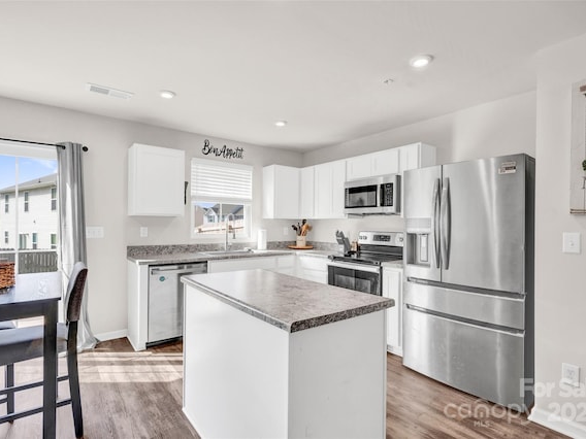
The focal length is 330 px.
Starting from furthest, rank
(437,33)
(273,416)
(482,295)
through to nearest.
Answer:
(482,295)
(437,33)
(273,416)

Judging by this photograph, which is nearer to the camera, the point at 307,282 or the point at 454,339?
the point at 307,282

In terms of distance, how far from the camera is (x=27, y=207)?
10.9 ft

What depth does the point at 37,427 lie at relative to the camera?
2.12 meters

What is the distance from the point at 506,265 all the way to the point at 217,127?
3272 millimetres

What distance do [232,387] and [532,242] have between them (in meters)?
2.28

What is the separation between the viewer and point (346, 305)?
58.7 inches

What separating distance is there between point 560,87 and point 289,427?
2537 millimetres

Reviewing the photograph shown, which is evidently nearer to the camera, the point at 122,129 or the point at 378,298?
the point at 378,298

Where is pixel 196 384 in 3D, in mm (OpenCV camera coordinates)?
(-596, 1024, 2061)

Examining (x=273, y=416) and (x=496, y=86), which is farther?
(x=496, y=86)

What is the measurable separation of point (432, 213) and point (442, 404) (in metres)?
1.44

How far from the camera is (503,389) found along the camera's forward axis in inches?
92.4

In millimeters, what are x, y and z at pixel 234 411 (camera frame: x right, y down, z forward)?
(-286, 947, 1637)

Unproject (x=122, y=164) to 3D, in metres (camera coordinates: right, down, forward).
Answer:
(-1.92, -0.62, 3.75)

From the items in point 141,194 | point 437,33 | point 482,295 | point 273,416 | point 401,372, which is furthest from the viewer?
point 141,194

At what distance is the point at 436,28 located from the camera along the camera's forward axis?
196 centimetres

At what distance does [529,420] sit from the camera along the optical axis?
2.20m

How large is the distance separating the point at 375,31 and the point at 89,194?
10.5 feet

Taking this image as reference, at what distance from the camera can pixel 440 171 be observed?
8.93ft

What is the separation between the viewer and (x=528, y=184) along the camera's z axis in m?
2.40

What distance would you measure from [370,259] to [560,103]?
2182 mm

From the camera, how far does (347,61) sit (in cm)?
237
